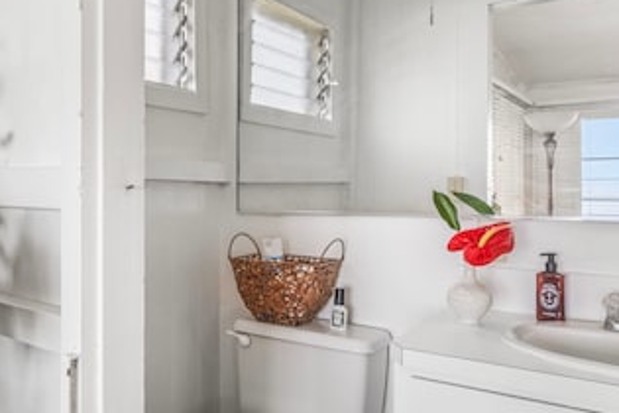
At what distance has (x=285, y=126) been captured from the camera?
7.11ft

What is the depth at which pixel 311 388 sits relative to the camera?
1.81 meters

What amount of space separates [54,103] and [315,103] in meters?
1.29

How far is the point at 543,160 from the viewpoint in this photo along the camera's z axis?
5.61ft

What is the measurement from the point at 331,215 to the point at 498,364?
86 centimetres

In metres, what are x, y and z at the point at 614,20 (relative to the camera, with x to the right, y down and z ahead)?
(0.80, -0.50, 1.66)

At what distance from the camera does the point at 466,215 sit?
5.95 ft

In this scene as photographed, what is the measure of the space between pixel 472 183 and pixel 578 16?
1.76 ft

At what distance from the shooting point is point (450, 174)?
1849mm

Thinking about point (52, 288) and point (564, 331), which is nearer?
point (52, 288)

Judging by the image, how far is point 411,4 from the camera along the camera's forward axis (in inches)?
75.8

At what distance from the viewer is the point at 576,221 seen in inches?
65.6

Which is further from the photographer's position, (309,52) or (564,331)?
(309,52)

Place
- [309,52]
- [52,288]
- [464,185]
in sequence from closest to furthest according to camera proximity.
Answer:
[52,288]
[464,185]
[309,52]

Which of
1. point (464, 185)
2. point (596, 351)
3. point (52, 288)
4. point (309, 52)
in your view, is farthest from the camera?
point (309, 52)

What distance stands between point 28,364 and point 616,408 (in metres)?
1.13

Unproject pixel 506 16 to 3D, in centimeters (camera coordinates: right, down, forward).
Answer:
(57, -57, 179)

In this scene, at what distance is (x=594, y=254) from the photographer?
1.66 meters

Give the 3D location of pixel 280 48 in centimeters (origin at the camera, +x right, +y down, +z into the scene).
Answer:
(-13, -62, 218)

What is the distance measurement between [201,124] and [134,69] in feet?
3.94

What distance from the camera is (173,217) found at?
1964 mm

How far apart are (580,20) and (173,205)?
136 centimetres

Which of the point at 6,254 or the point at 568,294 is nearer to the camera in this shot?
the point at 6,254
